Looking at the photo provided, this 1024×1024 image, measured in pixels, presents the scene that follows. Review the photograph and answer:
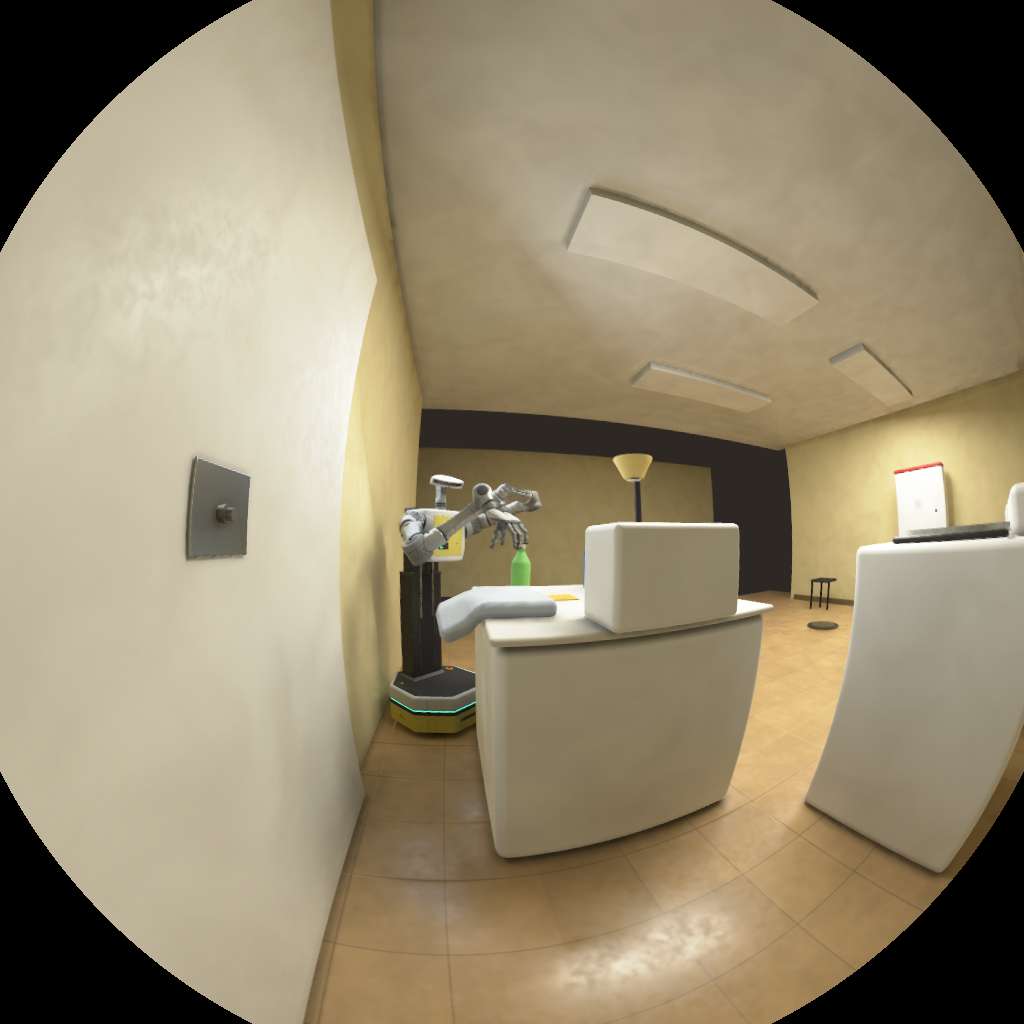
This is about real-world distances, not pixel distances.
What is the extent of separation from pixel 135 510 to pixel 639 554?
0.967 metres

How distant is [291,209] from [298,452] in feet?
1.947

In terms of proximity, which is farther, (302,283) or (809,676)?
(809,676)

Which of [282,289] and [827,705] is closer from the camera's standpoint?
[282,289]

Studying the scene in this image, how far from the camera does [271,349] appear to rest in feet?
1.767

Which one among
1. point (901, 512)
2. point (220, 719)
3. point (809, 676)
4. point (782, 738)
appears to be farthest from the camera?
point (901, 512)

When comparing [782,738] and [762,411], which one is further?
[762,411]

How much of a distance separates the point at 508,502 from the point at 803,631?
18.234 feet

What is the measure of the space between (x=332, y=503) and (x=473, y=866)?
51.40 inches

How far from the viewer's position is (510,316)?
235.1 cm

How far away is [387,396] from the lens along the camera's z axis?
2029 mm

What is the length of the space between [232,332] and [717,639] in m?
1.407

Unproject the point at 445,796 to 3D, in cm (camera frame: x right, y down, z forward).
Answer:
(-27.7, 118.7, 108.3)

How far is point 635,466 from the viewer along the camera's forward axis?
1.419 m

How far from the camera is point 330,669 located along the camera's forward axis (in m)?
0.916

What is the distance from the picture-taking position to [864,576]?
0.708 m

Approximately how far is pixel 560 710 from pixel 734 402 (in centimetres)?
401.8

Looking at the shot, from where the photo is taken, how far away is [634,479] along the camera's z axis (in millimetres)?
1458

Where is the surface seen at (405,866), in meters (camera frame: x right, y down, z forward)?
(-0.345, 1.149, 0.657)

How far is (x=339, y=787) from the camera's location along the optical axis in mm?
777

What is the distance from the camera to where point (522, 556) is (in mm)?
1528

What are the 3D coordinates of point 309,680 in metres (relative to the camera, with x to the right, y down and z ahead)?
(-0.549, 0.457, 0.749)

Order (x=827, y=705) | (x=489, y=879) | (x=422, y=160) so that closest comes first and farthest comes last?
(x=489, y=879), (x=422, y=160), (x=827, y=705)
